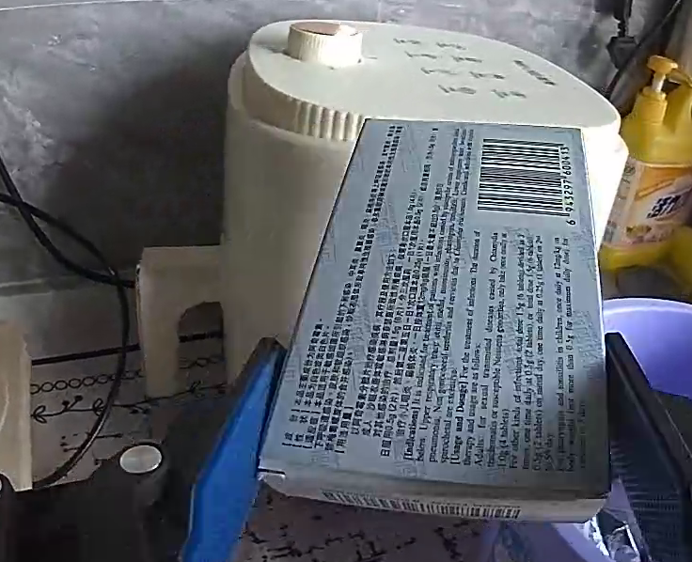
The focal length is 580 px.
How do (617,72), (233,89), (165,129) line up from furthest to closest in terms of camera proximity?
(617,72), (165,129), (233,89)

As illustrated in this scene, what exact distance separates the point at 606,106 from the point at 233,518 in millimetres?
267

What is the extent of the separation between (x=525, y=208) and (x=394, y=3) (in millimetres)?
335

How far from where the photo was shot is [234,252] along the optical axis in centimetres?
29.0

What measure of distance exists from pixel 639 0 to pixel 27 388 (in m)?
0.65

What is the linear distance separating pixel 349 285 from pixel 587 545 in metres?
0.12

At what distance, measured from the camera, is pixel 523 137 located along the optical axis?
5.76 inches

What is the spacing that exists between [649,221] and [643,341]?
33.3 cm

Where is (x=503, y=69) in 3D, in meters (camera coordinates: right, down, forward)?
(0.087, -0.119, 0.302)

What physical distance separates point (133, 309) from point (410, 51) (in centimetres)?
29.7

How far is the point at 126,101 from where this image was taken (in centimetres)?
37.3

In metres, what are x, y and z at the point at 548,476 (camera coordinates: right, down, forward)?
(0.034, 0.035, 0.092)

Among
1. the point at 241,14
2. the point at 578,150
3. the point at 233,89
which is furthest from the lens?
the point at 241,14

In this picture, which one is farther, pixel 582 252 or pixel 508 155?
pixel 508 155

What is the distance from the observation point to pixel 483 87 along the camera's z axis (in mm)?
265

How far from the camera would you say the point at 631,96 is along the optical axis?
1.720 ft

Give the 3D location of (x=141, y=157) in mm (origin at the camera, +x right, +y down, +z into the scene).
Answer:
(-153, -86, 403)

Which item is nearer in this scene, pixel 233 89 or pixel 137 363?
pixel 233 89

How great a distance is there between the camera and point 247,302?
0.29 meters

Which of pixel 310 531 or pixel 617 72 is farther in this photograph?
pixel 617 72

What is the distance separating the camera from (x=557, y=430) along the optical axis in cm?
9.6

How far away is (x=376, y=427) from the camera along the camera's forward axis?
0.332 ft

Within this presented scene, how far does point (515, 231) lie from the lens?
126mm
